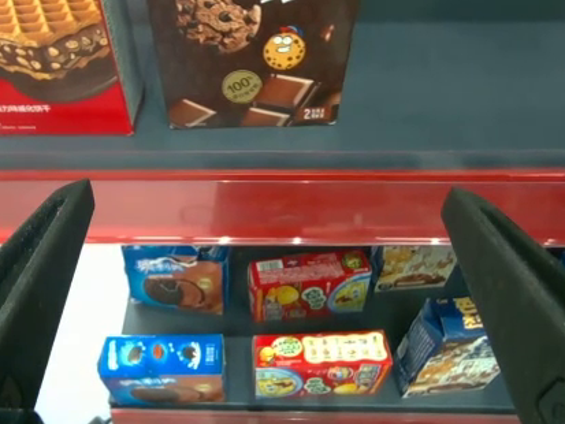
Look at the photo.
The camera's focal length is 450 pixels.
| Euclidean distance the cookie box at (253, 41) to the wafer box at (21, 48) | 10 centimetres |
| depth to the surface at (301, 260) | 56 centimetres |
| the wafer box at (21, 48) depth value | 19 centimetres |
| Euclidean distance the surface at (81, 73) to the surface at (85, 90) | 1 centimetre |
